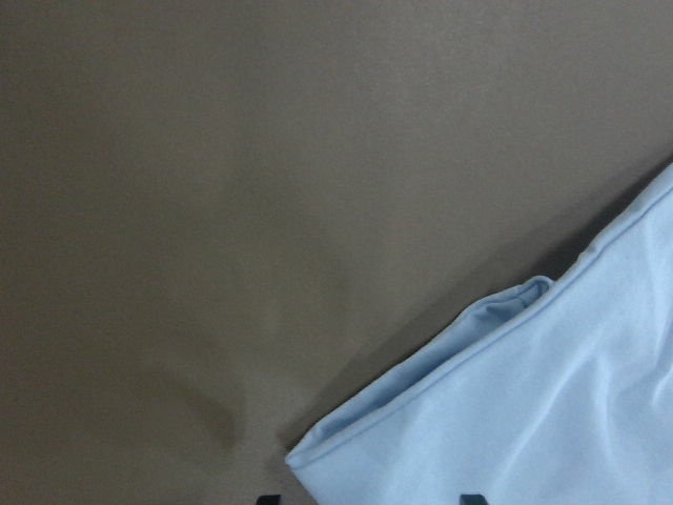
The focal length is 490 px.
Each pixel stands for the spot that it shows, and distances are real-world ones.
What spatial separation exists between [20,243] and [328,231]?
9.4 centimetres

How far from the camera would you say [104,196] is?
5.77 inches

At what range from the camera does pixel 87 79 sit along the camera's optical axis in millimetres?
142

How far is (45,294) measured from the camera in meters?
0.144

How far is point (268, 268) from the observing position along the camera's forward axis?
16.7cm

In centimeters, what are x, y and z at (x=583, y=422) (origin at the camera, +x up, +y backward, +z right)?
(-7.5, -22.0, 11.1)

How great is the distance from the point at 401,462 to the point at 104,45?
0.574 ft

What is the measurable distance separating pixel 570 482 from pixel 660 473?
6.0 cm

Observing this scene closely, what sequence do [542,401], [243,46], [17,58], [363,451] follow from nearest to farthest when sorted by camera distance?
1. [17,58]
2. [243,46]
3. [363,451]
4. [542,401]

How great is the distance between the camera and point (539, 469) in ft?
0.707

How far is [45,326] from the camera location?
144 millimetres

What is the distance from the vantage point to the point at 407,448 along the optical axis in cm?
18.9

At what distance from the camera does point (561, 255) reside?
0.215m

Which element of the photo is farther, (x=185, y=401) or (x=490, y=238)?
(x=490, y=238)

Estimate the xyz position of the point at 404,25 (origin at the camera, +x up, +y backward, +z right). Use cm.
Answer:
(8.3, -17.7, 2.4)

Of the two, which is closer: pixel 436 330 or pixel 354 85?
pixel 354 85

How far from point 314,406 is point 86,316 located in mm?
83

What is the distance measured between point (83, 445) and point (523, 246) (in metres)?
0.178

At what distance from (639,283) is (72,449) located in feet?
0.739

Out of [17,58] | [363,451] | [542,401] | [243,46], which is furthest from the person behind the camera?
[542,401]

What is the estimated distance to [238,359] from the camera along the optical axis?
16.7 centimetres

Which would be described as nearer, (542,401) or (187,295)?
(187,295)

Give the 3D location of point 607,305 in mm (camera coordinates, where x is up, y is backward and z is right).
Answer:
(-21, -205, 113)
